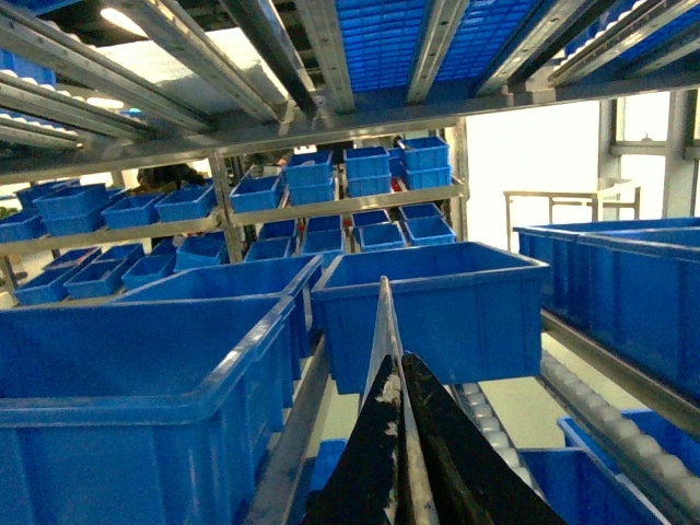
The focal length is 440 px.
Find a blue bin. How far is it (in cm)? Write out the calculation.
Position in the image: (485, 341)
Endpoints: (323, 328), (540, 304)
Size in pixels = sqrt((540 - 323)^2 + (328 - 304)^2) = 218 px
True size ≈ 33.4 cm
Distance from the camera = focal length * true size / size in pixels = 440 * 33.4 / 218 = 67.4 cm
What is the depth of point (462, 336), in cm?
66.0
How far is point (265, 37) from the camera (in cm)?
57.2
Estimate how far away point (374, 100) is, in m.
0.907
